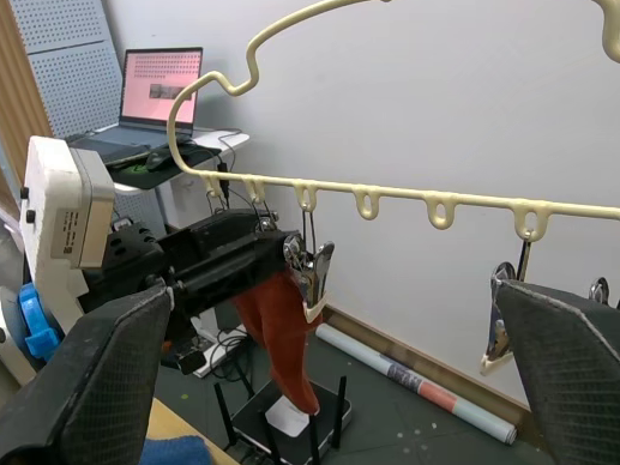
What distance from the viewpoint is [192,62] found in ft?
4.291

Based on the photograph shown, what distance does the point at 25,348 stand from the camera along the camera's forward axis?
0.189 m

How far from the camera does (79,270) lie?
18.1 centimetres

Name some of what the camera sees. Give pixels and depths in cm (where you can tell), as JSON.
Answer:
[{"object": "rust-red sock", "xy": [276, 336]}, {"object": "laptop", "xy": [156, 89], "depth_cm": 137.7}]

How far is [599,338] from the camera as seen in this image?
0.072 metres

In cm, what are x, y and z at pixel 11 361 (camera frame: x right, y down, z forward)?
(-12.1, 5.2, 18.2)

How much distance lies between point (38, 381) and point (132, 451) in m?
0.024

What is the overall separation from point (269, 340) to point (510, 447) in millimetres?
1136

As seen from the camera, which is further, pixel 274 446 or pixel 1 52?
pixel 274 446

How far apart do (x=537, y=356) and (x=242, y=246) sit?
163mm

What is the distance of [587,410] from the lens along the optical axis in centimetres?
7.4

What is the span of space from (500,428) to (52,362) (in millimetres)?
1310

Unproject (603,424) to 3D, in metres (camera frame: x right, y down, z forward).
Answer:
(0.044, 0.029, 0.070)

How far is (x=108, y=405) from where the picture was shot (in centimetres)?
6.9

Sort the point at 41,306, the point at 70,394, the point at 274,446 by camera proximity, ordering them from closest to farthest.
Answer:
the point at 70,394 → the point at 41,306 → the point at 274,446

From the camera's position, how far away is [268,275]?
0.237 m

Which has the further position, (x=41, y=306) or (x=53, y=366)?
(x=41, y=306)

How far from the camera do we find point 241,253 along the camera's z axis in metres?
0.231
